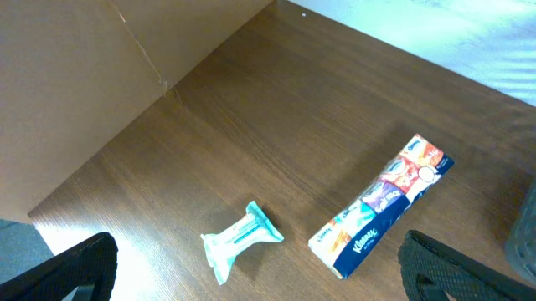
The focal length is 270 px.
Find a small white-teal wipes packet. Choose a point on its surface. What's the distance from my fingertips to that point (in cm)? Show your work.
Where the fingertips would meet: pixel (265, 247), depth ≈ 9.5 cm
Small white-teal wipes packet: pixel (239, 241), depth ≈ 43.1 cm
Forward = object depth − fingertip depth = 43.1 − 9.5 = 33.6 cm
Right of the fingertips ≈ -4.6 cm
Down from the fingertips ≈ 10.9 cm
Total distance = √(forward² + right² + down²) = √(33.6² + (-4.6)² + 10.9²) = 35.6 cm
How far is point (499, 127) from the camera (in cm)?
51.5
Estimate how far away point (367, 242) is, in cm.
39.8
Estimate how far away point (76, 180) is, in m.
0.574
